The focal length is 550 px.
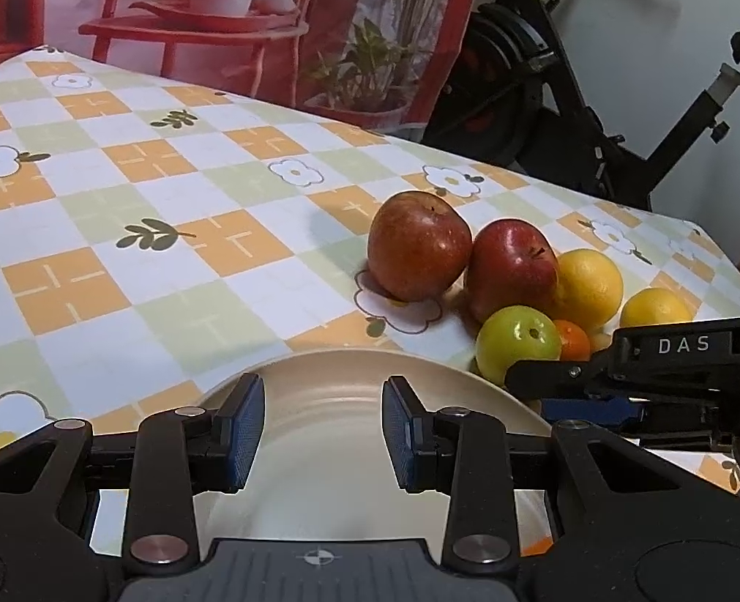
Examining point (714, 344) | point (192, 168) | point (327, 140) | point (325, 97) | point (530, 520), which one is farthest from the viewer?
point (325, 97)

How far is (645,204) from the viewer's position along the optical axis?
3.929 ft

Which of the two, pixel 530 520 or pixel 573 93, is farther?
pixel 573 93

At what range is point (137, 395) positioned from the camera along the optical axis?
8.64 inches

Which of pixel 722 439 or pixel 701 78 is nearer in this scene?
pixel 722 439

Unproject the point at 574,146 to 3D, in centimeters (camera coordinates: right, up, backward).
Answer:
(50.6, 36.6, -123.4)

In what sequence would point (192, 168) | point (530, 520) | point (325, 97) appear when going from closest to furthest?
point (530, 520), point (192, 168), point (325, 97)

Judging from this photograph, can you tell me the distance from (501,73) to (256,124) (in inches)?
40.90

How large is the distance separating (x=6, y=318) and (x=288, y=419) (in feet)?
0.47

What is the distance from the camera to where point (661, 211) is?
138.4cm

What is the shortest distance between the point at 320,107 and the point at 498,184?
0.71 meters

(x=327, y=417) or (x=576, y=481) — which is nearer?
(x=576, y=481)

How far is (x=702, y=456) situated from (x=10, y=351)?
394 mm

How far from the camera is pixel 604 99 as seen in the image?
139.3cm

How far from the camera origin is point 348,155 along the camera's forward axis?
46.4 centimetres

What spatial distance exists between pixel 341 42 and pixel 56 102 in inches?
30.24

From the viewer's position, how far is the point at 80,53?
2.210ft

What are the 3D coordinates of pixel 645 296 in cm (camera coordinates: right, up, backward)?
(18.7, 0.0, -33.8)

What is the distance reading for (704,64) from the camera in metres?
1.16

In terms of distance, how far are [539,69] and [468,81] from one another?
219 millimetres

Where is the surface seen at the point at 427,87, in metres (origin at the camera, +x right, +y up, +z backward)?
(0.152, 0.535, -1.310)

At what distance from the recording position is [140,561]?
56 mm

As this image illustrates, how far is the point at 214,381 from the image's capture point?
0.24 m
